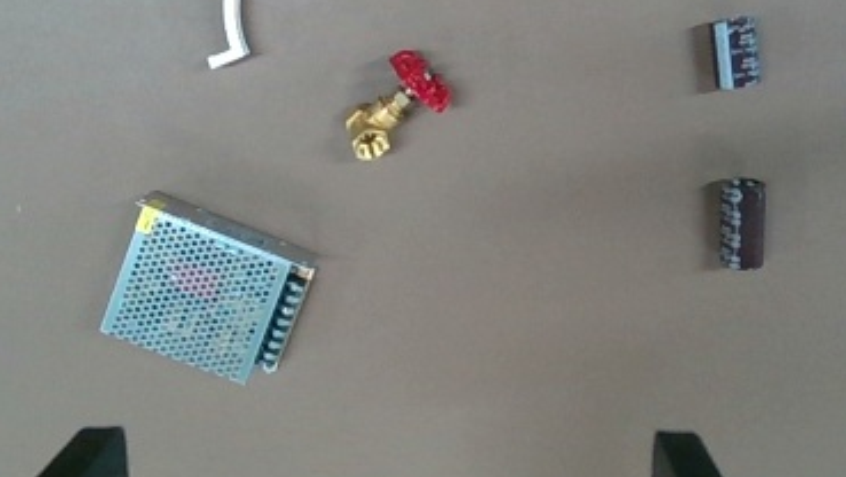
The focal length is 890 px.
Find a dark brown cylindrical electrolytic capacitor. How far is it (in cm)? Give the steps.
Position in the image: (741, 205)
Opposite edges: (742, 180), (742, 269)
Size in the image = 269 - 180 = 89 px
Actual size ≈ 6.4 cm
Depth = focal length · actual size / size in the image = 890 · 6.4 / 89 = 64.0 cm
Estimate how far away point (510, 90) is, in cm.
63.6
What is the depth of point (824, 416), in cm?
68.0
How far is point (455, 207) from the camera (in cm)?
64.9
